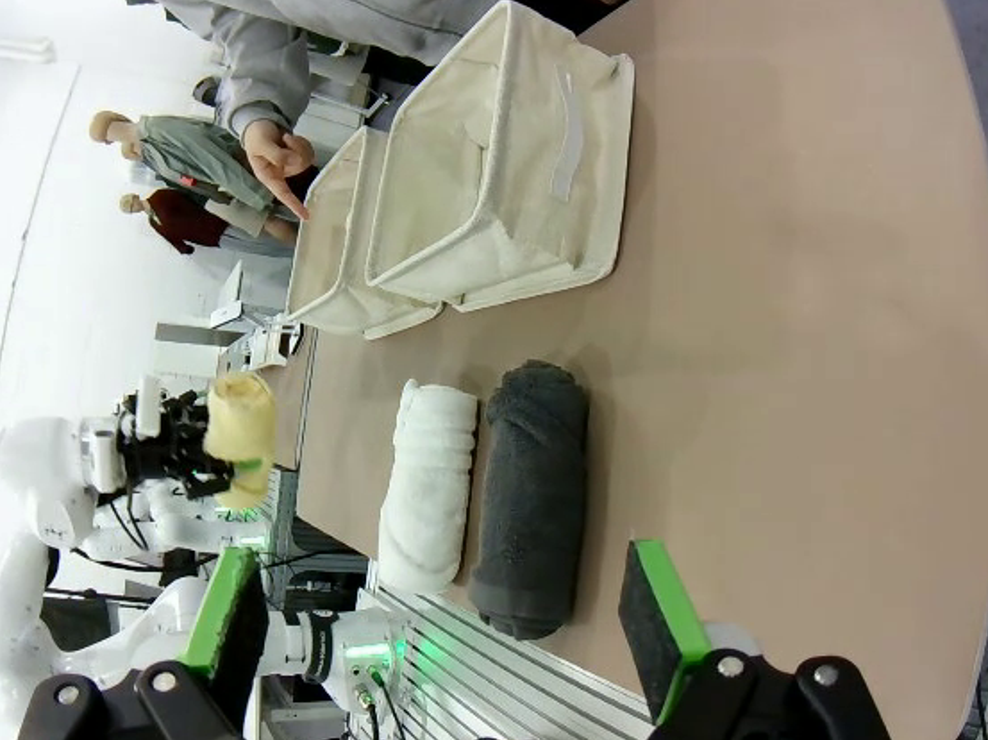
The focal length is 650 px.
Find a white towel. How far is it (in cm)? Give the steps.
Pixel: (433, 483)
Edge pixels: (411, 592), (444, 386)
Apparent span = √((444 − 411)² + (592 − 386)²) = 209 px
Physical span ≈ 20.9 cm
Distance = focal length × physical span / apparent span = 650 × 20.9 / 209 = 65.0 cm
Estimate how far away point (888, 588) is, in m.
0.27
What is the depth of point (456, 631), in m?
0.93
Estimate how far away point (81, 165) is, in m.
4.55
